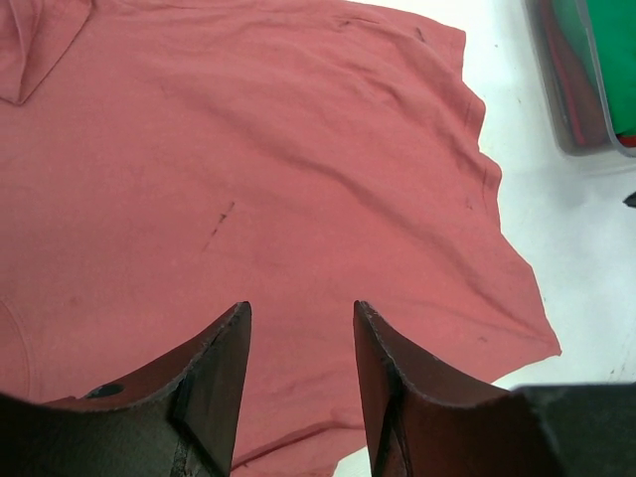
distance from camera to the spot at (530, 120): 21.0 inches
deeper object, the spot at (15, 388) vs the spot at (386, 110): the spot at (386, 110)
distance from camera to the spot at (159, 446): 2.4 inches
